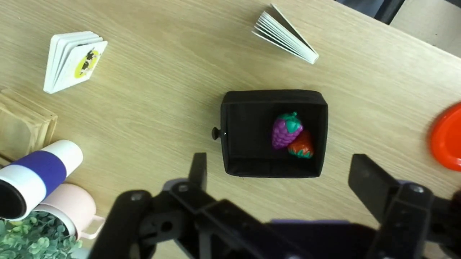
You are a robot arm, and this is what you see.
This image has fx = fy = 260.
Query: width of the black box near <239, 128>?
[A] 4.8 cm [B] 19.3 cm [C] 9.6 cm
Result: [B] 19.3 cm
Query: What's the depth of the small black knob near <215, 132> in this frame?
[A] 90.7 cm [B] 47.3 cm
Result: [B] 47.3 cm
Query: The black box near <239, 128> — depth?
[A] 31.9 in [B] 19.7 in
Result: [B] 19.7 in
